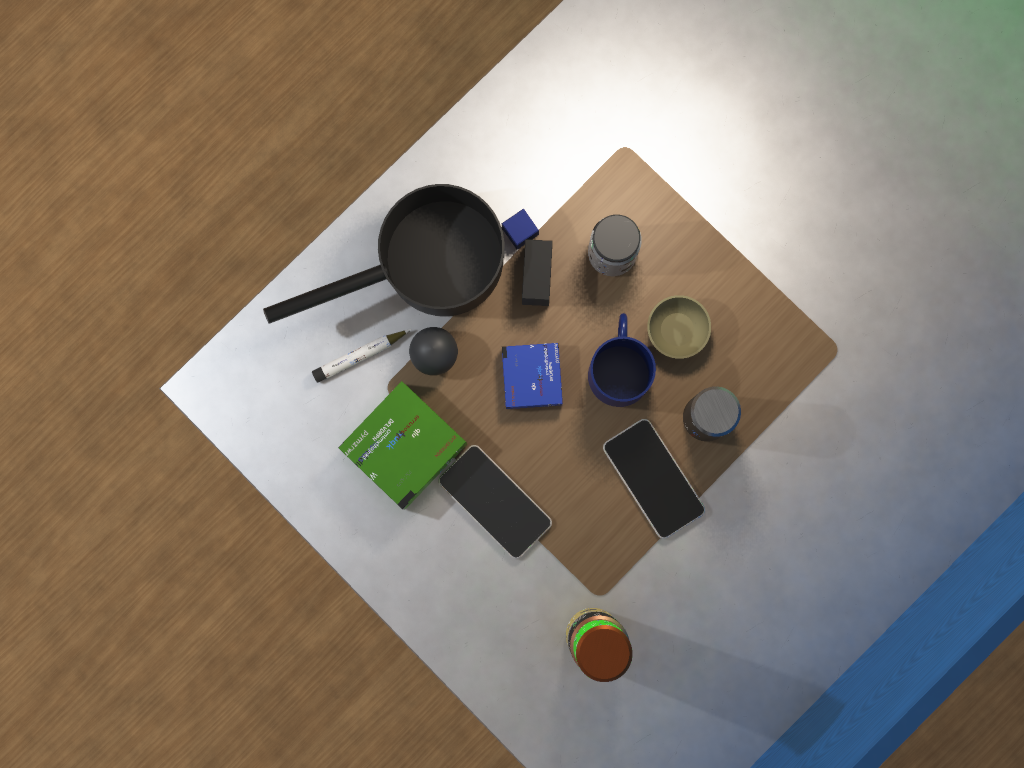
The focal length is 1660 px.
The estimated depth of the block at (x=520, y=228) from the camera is 2.3 m.
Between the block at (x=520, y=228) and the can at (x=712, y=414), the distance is 0.4 m.
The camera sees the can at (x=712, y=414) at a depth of 2.2 m.
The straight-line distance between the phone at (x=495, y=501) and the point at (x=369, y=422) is 0.2 m.
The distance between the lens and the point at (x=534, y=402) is 2.3 m.
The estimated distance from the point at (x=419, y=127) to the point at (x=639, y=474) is 1.1 m.
